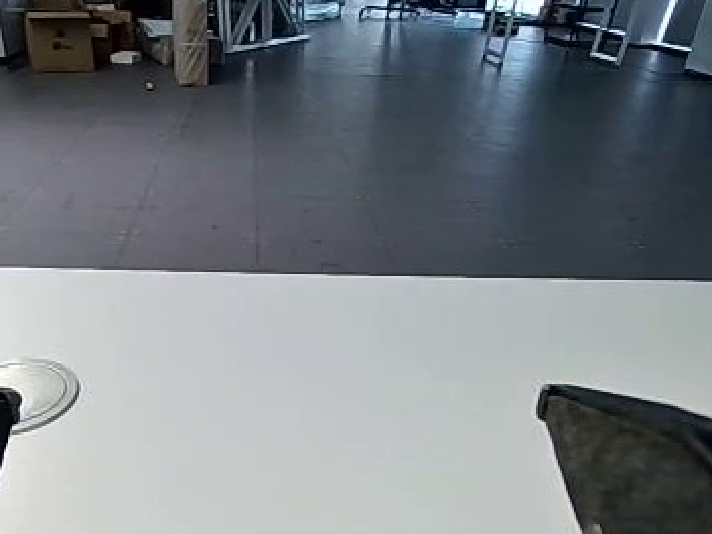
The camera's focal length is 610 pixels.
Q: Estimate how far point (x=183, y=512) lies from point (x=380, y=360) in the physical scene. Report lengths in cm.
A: Close to 14cm.
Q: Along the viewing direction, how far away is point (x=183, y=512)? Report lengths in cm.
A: Approximately 22cm.
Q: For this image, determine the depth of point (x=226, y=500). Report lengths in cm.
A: Its depth is about 23cm.
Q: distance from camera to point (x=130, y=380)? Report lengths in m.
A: Maybe 0.29m.
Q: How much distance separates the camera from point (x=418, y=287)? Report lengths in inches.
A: Around 16in.
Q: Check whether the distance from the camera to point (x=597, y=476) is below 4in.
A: Yes
